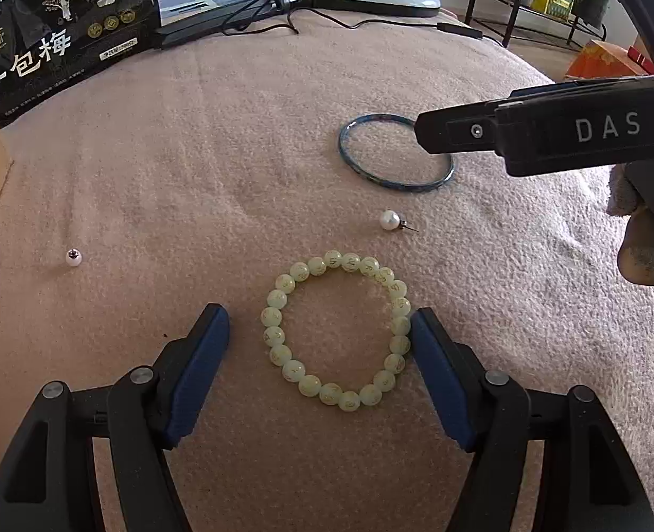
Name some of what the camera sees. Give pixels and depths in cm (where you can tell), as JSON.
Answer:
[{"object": "pale green bead bracelet", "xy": [339, 333]}, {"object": "pink blanket", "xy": [262, 131], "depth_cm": 18.2}, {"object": "bangle", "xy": [395, 155]}, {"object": "small bead", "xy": [72, 256], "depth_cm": 12.3}, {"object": "pearl stud", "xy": [392, 220], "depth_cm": 14.4}]

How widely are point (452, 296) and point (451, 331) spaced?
0.016 metres

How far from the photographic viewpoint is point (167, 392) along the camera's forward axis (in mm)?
72

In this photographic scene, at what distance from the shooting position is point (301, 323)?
12.3 cm

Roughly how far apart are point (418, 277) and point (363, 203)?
4.5 centimetres

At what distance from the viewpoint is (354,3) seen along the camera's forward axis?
0.331 metres

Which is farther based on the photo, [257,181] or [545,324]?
[257,181]

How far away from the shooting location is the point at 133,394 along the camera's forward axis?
6.8 cm

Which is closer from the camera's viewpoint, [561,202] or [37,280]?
[37,280]

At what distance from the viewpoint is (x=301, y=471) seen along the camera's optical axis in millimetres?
95

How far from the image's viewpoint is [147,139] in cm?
17.6

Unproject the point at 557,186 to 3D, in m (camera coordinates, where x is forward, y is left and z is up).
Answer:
(0.178, -0.158, 0.048)

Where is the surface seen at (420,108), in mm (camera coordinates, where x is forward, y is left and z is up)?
(207, -68, 110)

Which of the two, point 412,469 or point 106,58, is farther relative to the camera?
point 106,58

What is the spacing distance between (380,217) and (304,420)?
0.092m

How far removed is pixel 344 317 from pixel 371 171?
0.083 m

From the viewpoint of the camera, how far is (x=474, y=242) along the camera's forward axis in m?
0.149

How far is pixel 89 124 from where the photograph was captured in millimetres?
187
